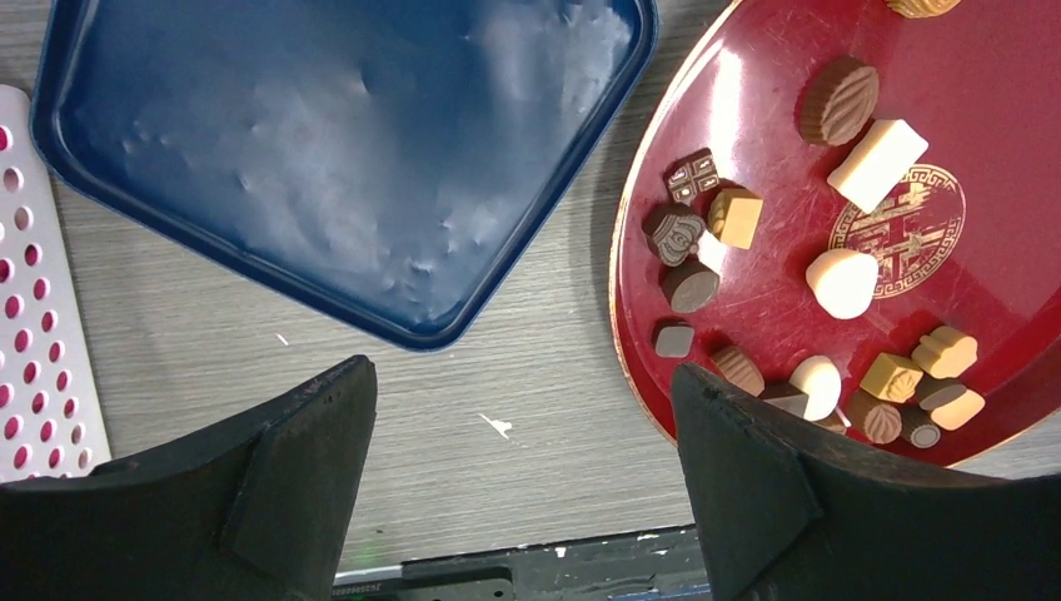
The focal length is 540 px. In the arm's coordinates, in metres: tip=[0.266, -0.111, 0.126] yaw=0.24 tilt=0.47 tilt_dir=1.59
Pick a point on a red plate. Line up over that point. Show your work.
Red plate: at (966, 241)
Spot straight below the gripper: (497, 245)
Offset right in the image ≈ 0.240 m
Offset up in the image ≈ -0.004 m
Image right, in the arm's axes = (cos(yaw), sin(yaw)) = (cos(0.24), sin(0.24)) = (0.971, 0.238)
Image up, in the arm's axes = (-sin(yaw), cos(yaw)) = (-0.238, 0.971)
Move = offset right × image right + offset up × image up = 0.240 × (0.971, 0.238) + (-0.004) × (-0.238, 0.971) = (0.234, 0.053) m
New position = tip + move = (0.266, -0.111) + (0.234, 0.053) = (0.500, -0.058) m
Distance to move = √(0.234² + 0.053²) = 0.240 m
Lined up to begin with (within 0.02 m)? 0.240 ≥ 0.02, so no
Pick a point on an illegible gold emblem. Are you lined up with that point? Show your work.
Illegible gold emblem: at (907, 234)
Spot straight below the gripper: (497, 245)
Offset right in the image ≈ 0.205 m
Offset up in the image ≈ 0.000 m
Image right, in the arm's axes = (cos(yaw), sin(yaw)) = (cos(0.24), sin(0.24)) = (0.971, 0.238)
Image up, in the arm's axes = (-sin(yaw), cos(yaw)) = (-0.238, 0.971)
Move = offset right × image right + offset up × image up = 0.205 × (0.971, 0.238) + 0.000 × (-0.238, 0.971) = (0.199, 0.049) m
New position = tip + move = (0.266, -0.111) + (0.199, 0.049) = (0.465, -0.062) m
Distance to move = √(0.199² + 0.049²) = 0.205 m
Lined up (within 0.02 m)? 0.205 ≥ 0.02, so no
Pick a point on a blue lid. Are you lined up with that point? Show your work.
Blue lid: at (348, 143)
Spot straight below the gripper: (497, 245)
Offset right in the image ≈ -0.062 m
Offset up in the image ≈ 0.047 m
Image right, in the arm's axes = (cos(yaw), sin(yaw)) = (cos(0.24), sin(0.24)) = (0.971, 0.238)
Image up, in the arm's axes = (-sin(yaw), cos(yaw)) = (-0.238, 0.971)
Move = offset right × image right + offset up × image up = -0.062 × (0.971, 0.238) + 0.047 × (-0.238, 0.971) = (-0.071, 0.031) m
New position = tip + move = (0.266, -0.111) + (-0.071, 0.031) = (0.195, -0.080) m
Distance to move = √((-0.071)² + 0.031²) = 0.077 m
Lined up (within 0.02 m)? 0.077 ≥ 0.02, so no
